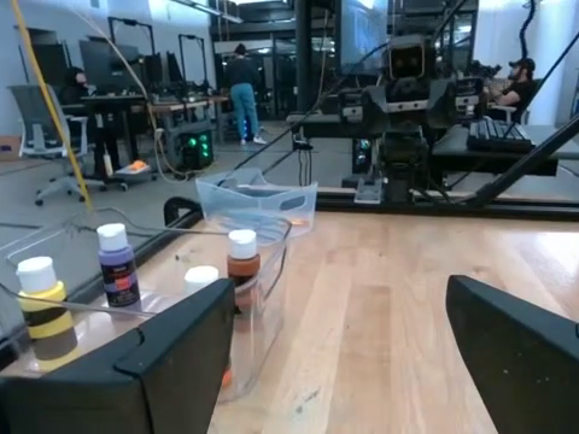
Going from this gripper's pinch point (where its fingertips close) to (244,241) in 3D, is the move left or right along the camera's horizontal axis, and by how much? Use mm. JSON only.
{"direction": "left", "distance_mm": 57}

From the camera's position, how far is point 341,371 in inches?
13.55

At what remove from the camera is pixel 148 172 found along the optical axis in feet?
14.196

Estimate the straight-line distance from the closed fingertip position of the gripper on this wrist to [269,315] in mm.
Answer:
276

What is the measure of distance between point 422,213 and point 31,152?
13.235 ft

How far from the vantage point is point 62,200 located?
149.14 inches

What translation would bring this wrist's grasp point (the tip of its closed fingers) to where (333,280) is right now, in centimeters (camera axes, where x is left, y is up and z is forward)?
(-4.4, -6.2, 39.4)

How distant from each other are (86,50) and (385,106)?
14.503 feet

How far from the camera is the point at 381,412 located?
30.0 centimetres

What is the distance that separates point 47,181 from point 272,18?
3.329m

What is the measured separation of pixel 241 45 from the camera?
16.296ft

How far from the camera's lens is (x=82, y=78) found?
3.925 m

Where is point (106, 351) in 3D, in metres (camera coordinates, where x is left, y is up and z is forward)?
(0.031, -0.023, 0.067)

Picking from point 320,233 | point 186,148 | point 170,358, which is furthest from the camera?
point 186,148

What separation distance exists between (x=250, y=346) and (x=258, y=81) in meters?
5.233

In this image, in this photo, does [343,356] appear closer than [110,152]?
Yes

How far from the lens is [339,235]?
2.112ft

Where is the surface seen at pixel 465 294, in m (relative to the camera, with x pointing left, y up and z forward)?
(-0.043, -0.019, 0.094)

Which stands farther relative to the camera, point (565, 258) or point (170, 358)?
point (565, 258)

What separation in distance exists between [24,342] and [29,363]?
0.064 ft

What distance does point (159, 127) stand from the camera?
4.600m

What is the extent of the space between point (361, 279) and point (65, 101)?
410.0 cm

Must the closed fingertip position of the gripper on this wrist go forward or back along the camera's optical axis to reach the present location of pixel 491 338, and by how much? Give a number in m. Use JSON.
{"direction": "back", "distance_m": 0.026}

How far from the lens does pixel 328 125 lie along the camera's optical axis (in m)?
1.125

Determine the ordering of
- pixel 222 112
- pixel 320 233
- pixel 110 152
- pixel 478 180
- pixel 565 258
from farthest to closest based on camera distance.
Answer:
pixel 222 112, pixel 110 152, pixel 478 180, pixel 320 233, pixel 565 258

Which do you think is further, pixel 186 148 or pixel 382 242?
pixel 186 148

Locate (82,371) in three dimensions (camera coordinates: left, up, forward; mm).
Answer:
(31, -24, 60)
